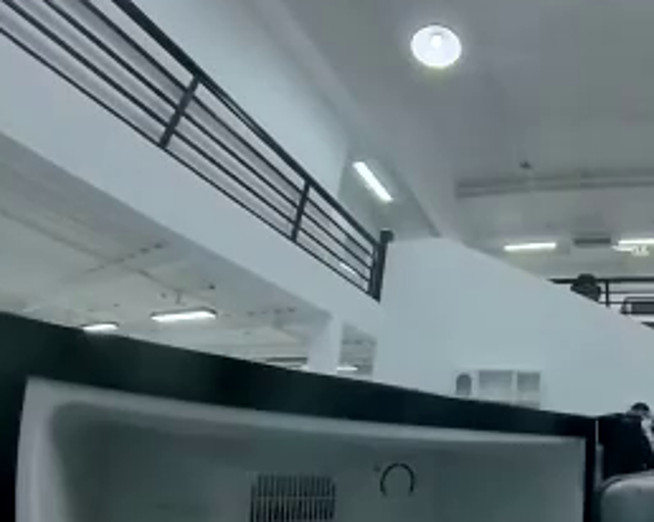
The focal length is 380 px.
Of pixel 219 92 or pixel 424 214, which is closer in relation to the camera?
pixel 219 92

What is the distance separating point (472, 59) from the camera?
4915 mm

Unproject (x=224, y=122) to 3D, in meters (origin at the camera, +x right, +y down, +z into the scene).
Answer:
(-0.892, -1.160, 3.486)

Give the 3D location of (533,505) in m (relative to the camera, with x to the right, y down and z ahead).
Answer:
(0.181, 0.230, 0.275)

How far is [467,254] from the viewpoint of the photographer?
4722 millimetres

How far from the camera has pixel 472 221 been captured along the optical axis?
8.155 meters

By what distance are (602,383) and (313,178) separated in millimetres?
3860

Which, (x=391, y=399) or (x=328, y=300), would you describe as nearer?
(x=391, y=399)

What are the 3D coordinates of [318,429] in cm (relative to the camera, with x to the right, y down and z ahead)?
(-0.8, 8.2, 18.6)

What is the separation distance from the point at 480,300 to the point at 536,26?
3532mm

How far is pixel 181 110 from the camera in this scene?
317.9cm

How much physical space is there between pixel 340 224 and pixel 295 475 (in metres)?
4.760

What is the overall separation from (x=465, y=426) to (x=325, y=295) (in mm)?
4048

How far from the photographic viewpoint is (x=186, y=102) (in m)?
3.214

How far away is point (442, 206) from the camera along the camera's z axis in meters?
7.313

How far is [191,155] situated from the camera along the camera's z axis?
332.6 centimetres

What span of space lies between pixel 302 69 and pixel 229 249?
8.421 ft

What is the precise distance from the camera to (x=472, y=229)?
828.0 centimetres

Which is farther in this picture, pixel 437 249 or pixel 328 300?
pixel 437 249

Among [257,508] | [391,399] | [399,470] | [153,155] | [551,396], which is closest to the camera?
[391,399]

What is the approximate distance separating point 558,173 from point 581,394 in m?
4.498

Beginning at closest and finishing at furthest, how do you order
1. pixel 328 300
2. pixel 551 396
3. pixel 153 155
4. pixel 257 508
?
pixel 257 508, pixel 153 155, pixel 551 396, pixel 328 300

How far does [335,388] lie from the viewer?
196 mm
